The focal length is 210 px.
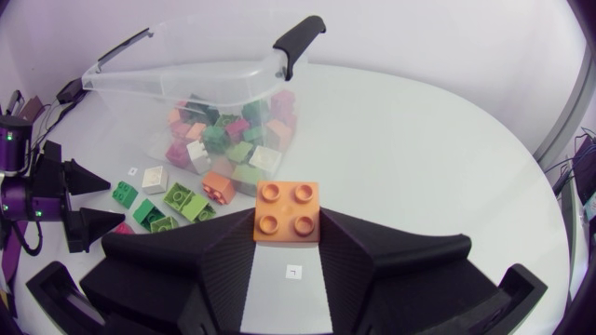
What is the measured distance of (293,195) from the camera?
9.8 centimetres

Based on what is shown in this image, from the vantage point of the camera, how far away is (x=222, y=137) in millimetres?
171

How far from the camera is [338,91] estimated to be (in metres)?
0.404

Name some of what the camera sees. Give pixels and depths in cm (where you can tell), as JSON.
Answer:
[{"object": "orange brick", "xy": [290, 211], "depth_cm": 9.5}, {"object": "clear container", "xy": [186, 84]}]

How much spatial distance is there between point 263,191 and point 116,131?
0.456 metres

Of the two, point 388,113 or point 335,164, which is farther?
point 388,113

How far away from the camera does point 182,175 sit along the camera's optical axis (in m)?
0.279

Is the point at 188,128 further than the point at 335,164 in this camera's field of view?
No

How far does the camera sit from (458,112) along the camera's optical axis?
378 mm

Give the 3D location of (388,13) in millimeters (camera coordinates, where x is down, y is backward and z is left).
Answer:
(-325, -360, -224)

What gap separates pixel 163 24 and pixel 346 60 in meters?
0.420

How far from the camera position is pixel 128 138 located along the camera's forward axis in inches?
13.22

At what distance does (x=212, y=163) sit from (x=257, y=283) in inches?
5.43

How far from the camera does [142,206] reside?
21.1cm

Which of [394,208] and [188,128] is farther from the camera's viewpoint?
[394,208]

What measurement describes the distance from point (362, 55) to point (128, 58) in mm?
757

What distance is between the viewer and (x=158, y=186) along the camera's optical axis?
245mm

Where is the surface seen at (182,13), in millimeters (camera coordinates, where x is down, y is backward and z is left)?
(-383, -416, 287)
